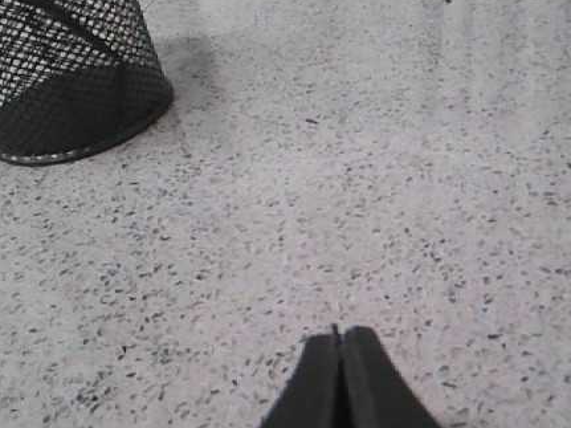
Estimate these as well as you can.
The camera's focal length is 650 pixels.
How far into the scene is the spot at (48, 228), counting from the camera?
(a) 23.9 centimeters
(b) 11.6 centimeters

a

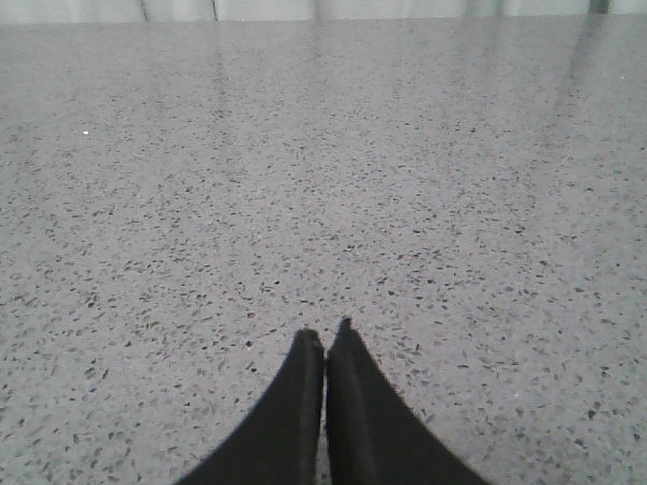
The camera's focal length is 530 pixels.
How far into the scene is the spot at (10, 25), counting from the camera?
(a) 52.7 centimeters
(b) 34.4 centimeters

a

